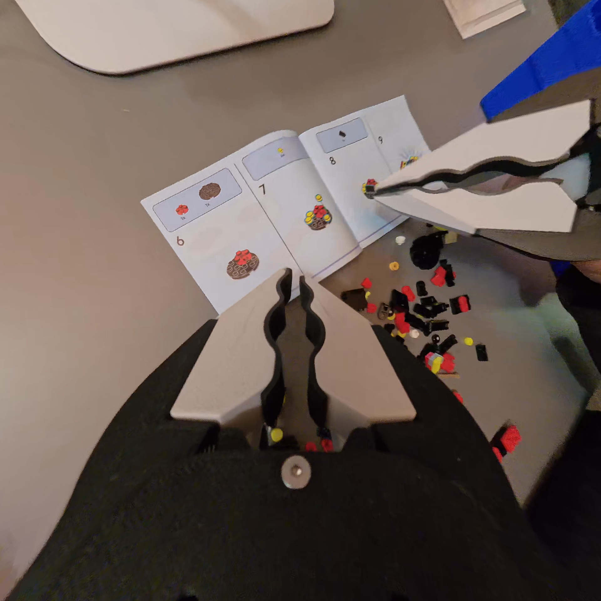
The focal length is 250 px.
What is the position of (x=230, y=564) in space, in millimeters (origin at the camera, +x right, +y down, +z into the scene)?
(-11, 41, 39)

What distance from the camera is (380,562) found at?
40 mm

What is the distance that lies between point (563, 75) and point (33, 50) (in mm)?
411

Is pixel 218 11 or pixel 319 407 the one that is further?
pixel 218 11

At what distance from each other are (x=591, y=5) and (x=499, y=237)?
253 millimetres

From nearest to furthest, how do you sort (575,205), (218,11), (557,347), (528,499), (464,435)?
(464,435) < (575,205) < (218,11) < (528,499) < (557,347)

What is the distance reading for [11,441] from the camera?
125mm

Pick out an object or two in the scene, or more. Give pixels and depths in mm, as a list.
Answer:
- open instruction booklet [208, 259]: 163 mm

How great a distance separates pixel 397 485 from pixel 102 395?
15.9cm

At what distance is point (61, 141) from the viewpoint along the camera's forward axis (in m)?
0.143

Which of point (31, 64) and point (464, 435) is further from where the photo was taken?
point (31, 64)

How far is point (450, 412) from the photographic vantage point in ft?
0.215

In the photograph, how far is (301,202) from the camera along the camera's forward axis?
0.173m

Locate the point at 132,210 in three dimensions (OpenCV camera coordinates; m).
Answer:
(-0.102, -0.055, 0.154)

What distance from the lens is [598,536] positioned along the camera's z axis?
0.237 meters

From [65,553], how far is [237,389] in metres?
0.040

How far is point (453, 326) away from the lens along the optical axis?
0.250 metres

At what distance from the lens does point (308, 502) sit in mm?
46
